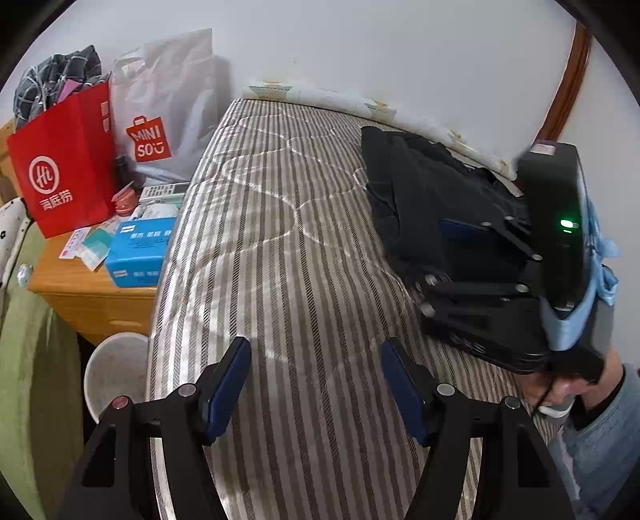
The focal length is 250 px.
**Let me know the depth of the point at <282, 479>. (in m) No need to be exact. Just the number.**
0.09

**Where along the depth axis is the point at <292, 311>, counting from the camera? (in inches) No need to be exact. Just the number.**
6

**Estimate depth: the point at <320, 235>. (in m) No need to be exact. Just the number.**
0.19

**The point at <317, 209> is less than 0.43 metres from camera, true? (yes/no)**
Yes

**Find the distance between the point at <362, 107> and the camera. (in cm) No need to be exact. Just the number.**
42

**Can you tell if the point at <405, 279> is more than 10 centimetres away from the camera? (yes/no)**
Yes

